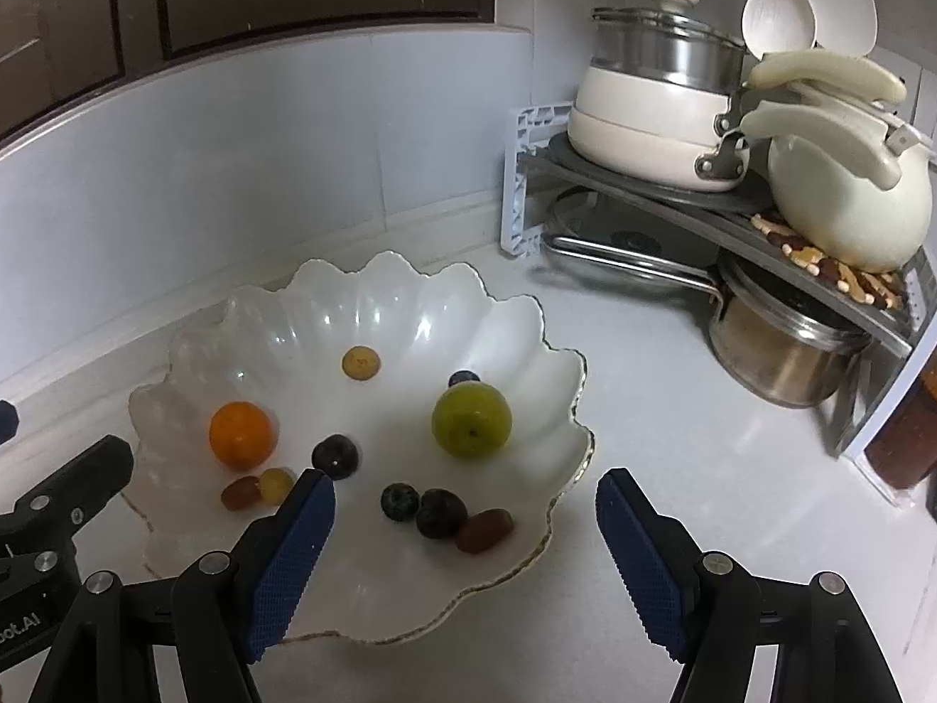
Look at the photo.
Let's figure out how wide the green apple is. (in cm)
=> 4.7 centimeters
whats closer to the camera the green apple or the white scalloped bowl
=> the white scalloped bowl
